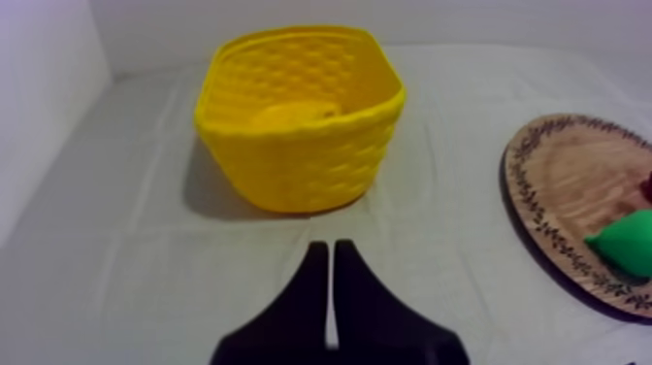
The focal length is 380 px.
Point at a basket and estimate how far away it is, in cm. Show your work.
Location: (300, 160)
Edges: (194, 119), (398, 119)
Apparent size = 398 - 194 = 204 px
True size ~ 18.2 cm
Depth = focal length * true size / apparent size = 380 * 18.2 / 204 = 33.9 cm
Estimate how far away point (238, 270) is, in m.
0.336
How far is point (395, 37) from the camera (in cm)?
67.7
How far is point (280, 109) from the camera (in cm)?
51.7
